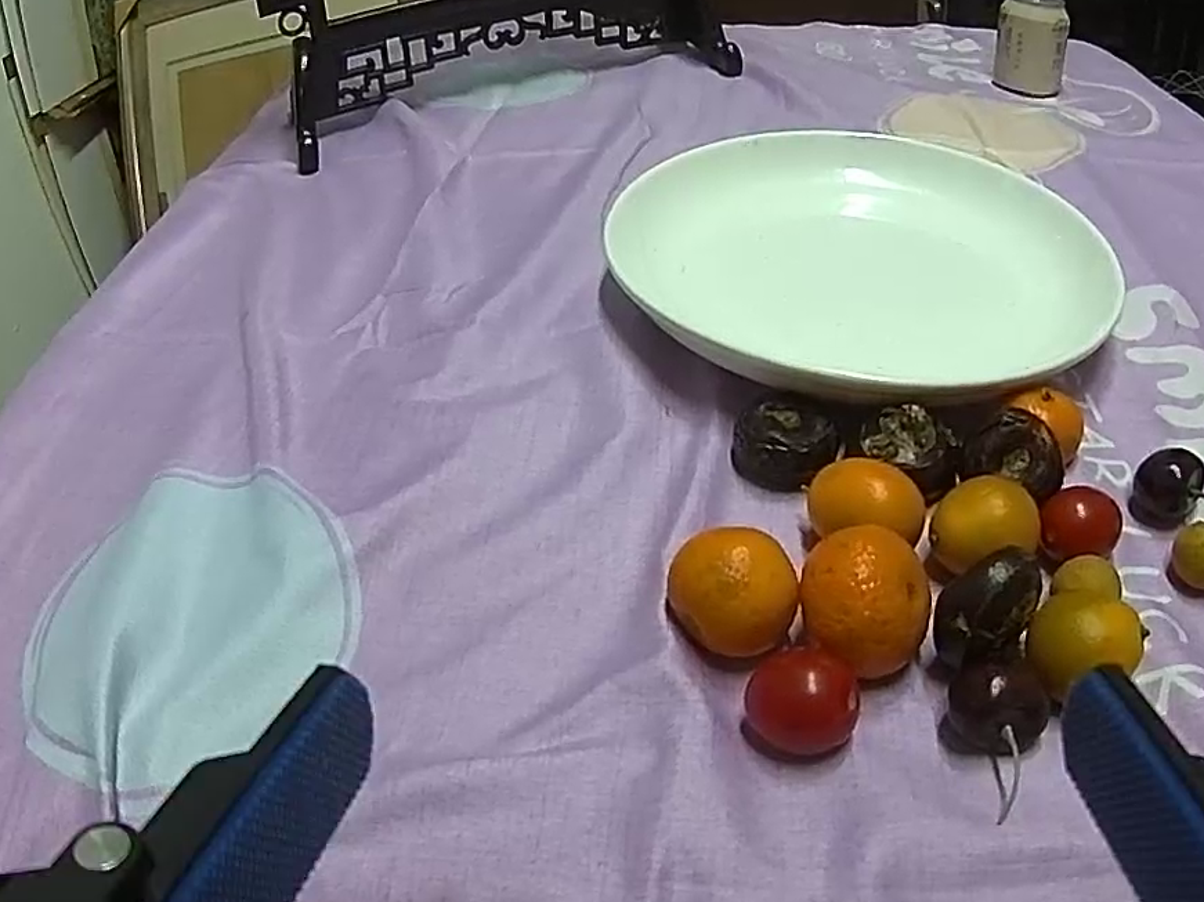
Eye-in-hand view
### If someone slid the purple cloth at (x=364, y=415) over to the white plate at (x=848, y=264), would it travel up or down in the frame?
up

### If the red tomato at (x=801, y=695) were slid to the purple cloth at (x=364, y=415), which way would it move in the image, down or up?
up

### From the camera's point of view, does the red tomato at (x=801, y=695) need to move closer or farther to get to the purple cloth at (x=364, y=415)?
farther

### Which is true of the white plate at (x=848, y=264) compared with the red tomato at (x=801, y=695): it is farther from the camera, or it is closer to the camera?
farther

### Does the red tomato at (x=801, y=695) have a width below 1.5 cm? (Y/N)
N

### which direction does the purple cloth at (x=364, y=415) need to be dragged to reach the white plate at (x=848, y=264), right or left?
right

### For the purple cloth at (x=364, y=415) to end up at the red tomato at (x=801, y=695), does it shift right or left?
right

